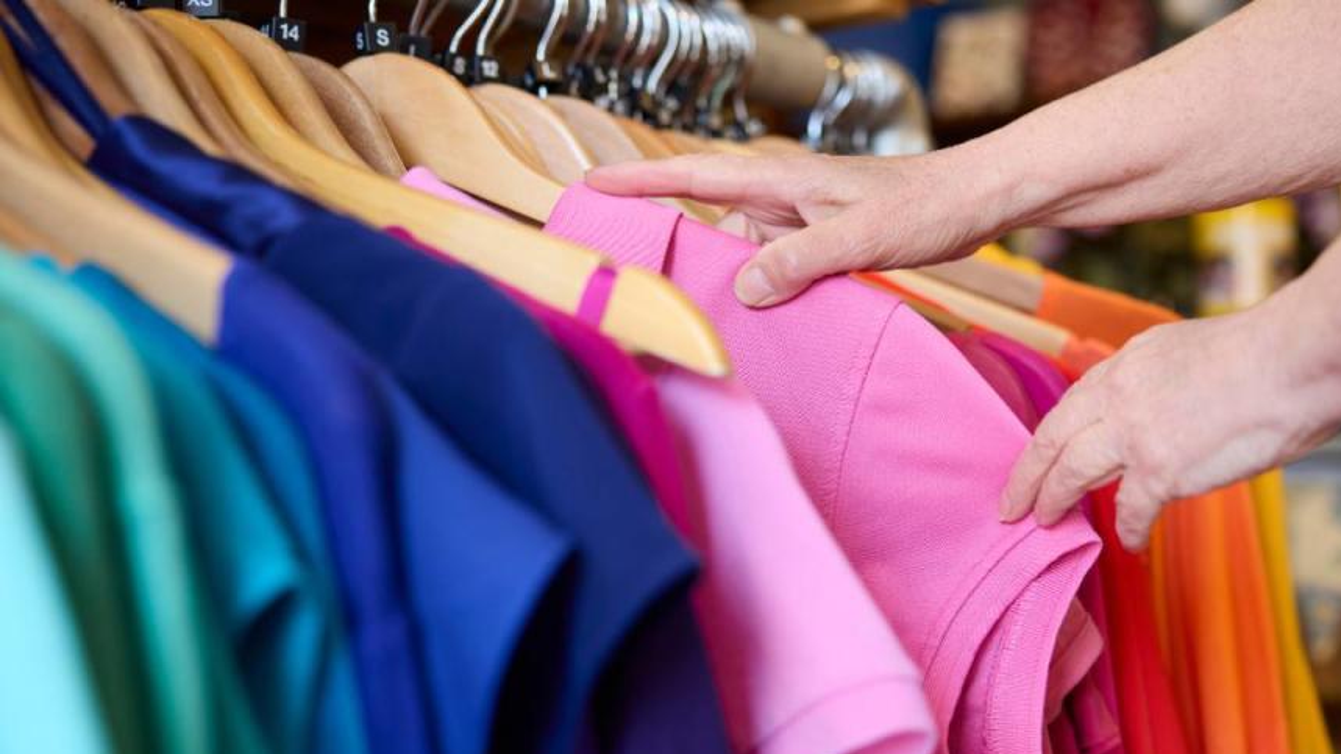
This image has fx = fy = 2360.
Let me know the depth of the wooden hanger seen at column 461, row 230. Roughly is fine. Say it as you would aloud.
nine hundred five millimetres
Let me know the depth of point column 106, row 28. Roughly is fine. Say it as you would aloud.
nine hundred eighty-four millimetres
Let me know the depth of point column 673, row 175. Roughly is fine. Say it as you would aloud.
one thousand eighty-one millimetres
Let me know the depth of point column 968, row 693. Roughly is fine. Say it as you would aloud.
nine hundred ninety millimetres
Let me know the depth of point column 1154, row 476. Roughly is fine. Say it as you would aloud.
one thousand two millimetres
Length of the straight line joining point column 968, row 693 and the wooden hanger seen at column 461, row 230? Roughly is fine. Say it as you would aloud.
two hundred eighty-nine millimetres
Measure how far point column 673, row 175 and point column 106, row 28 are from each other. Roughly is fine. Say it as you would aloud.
two hundred fifty-eight millimetres
